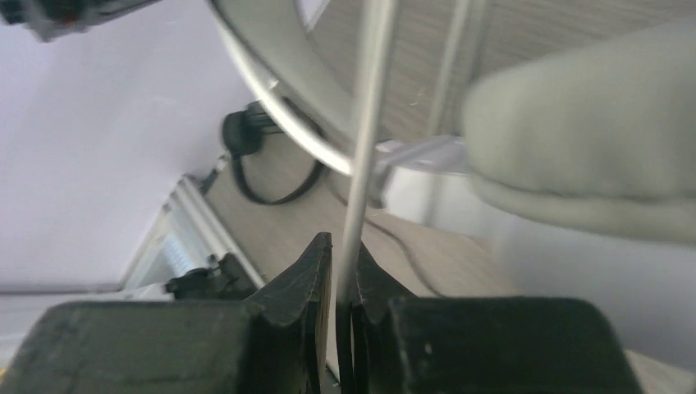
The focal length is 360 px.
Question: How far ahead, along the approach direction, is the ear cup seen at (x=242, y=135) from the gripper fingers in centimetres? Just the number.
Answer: 33.3

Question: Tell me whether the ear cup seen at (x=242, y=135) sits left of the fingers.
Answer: yes

